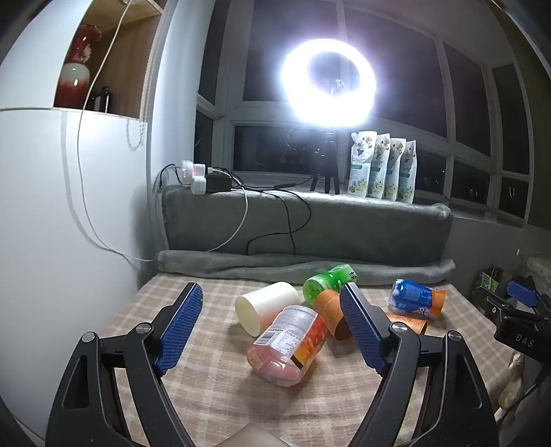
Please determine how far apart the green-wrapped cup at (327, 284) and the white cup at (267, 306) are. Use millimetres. About 137 millimetres.
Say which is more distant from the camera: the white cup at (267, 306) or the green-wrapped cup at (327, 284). The more distant is the green-wrapped cup.
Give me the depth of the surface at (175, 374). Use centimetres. The depth is 22.4 centimetres.
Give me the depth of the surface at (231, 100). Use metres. I'd say 1.091 metres.
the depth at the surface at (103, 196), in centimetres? Roughly 33.4 centimetres.
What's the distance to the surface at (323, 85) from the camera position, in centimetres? 50.8 centimetres from the camera.
